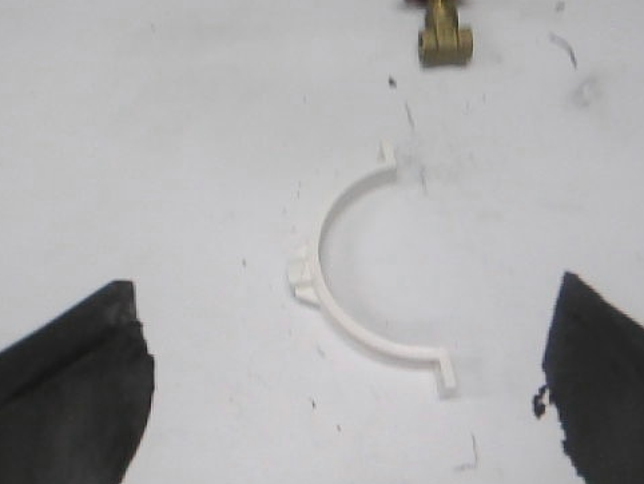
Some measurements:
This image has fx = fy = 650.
How far is pixel 353,238 from where the picture was taken? Report lengths in metres. Just the number.
0.375

If I drew a straight line from pixel 122,344 to pixel 322,83, how long would it be? Report lengths in metres. Just the number.
0.347

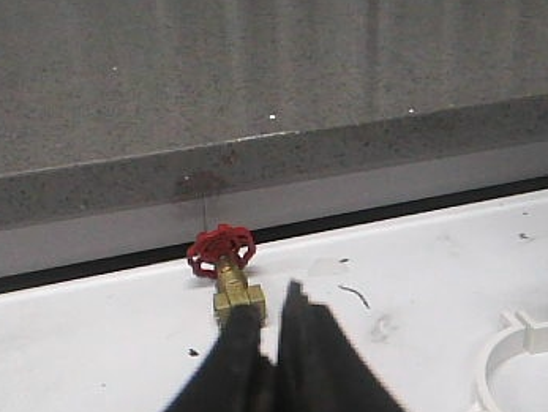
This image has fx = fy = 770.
How far is pixel 81,235 from where the picture was taken? Report lengths in metres. Just the number.
0.591

If I drew a straight line from pixel 112,74 to pixel 424,376, how long would it be? Report lengths in metres. Just the number.
0.402

